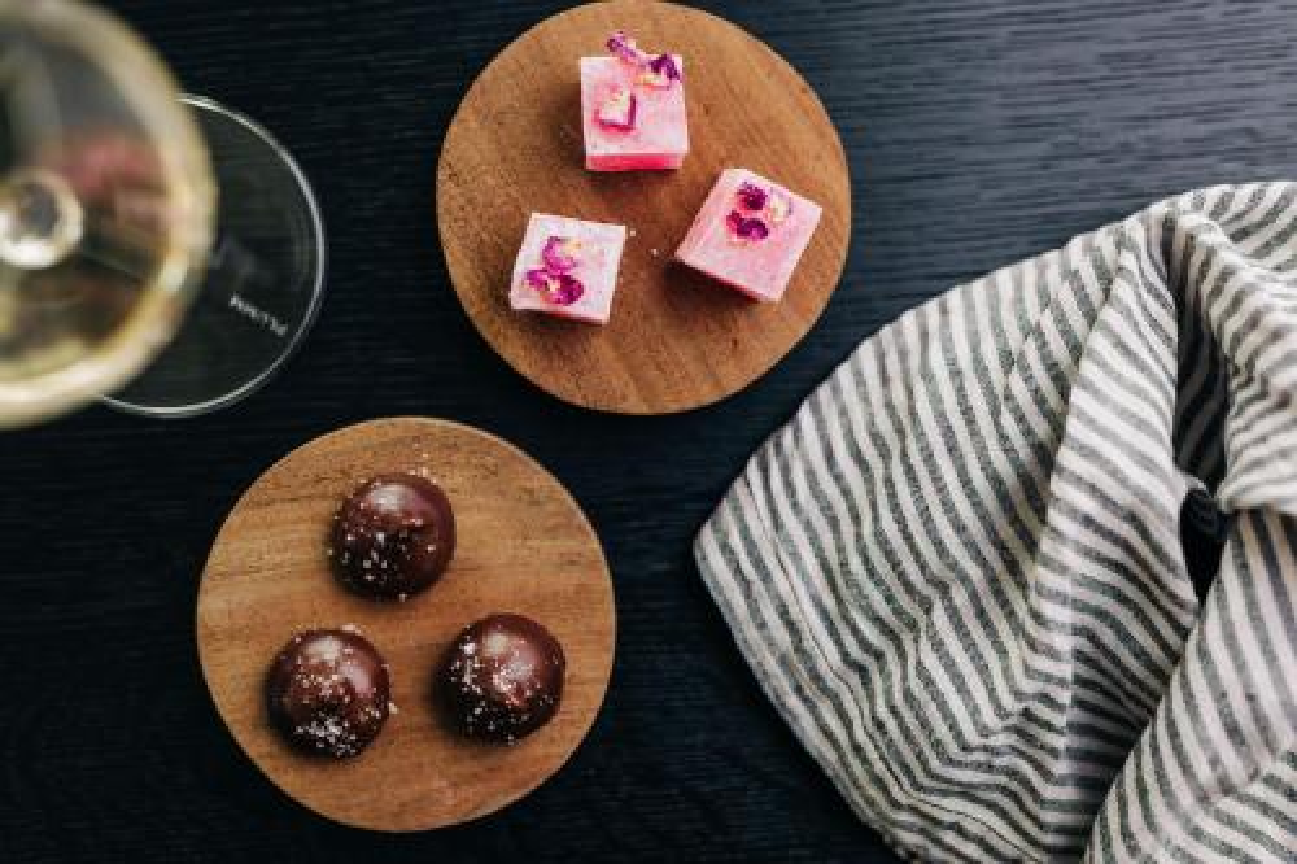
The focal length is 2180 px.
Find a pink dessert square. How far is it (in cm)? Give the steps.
Pixel: (750, 234)
Endpoints: (678, 260), (818, 206)
Apparent size = √((818 − 678)² + (260 − 206)²) = 150 px
Actual size ≈ 3.6 cm
Depth = focal length × actual size ÷ apparent size = 2180 × 3.6 ÷ 150 = 52.3 cm
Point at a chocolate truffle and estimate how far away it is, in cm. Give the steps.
Pixel: (501, 678)
Endpoints: (463, 730), (543, 629)
Apparent size = √((543 − 463)² + (730 − 629)²) = 129 px
Actual size ≈ 3.1 cm
Depth = focal length × actual size ÷ apparent size = 2180 × 3.1 ÷ 129 = 52.4 cm
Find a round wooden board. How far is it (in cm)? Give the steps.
Pixel: (416, 631)
Endpoints: (203, 662), (608, 574)
Apparent size = √((608 − 203)² + (662 − 574)²) = 414 px
Actual size ≈ 10.1 cm
Depth = focal length × actual size ÷ apparent size = 2180 × 10.1 ÷ 414 = 53.2 cm
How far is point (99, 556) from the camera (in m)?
0.558
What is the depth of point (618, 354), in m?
0.532
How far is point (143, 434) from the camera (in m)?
0.554
